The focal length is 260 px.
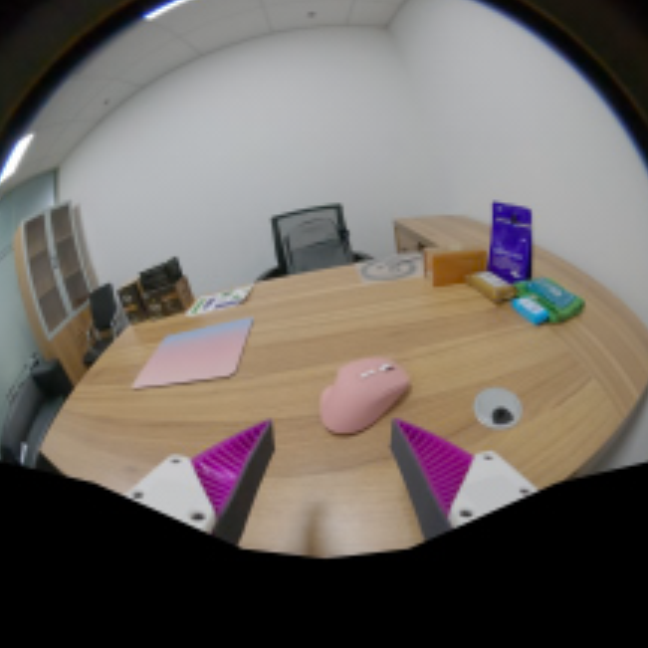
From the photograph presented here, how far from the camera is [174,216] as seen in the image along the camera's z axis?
1.693 m

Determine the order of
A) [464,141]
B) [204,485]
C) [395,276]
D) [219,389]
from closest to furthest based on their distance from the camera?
[204,485] → [219,389] → [395,276] → [464,141]

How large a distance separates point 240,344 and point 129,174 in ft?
7.288

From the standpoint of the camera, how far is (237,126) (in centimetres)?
139.8

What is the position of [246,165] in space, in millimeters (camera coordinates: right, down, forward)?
(-557, -1128, 1558)

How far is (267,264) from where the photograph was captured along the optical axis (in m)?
1.914

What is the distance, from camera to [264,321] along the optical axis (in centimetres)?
57.2

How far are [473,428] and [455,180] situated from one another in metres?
1.634

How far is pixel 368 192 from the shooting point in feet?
5.490

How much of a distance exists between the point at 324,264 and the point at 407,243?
449mm

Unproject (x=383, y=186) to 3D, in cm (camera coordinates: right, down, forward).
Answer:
(42.5, -98.0, 165.0)

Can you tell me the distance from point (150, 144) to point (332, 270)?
80.00 inches

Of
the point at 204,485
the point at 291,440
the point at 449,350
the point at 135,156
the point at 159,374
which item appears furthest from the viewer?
the point at 135,156

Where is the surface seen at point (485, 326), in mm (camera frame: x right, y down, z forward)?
(281, 6, 394)

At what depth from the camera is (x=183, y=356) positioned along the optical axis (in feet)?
1.625

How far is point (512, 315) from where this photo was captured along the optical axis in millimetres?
403

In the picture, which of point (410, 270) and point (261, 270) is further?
point (261, 270)

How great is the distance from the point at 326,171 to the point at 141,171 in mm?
1561

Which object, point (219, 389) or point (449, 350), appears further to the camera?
point (219, 389)

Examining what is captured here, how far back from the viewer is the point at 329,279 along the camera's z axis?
0.725 meters

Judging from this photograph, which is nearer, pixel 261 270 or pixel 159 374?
pixel 159 374

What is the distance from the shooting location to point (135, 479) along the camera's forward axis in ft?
0.761

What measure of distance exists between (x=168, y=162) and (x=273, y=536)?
2.280m
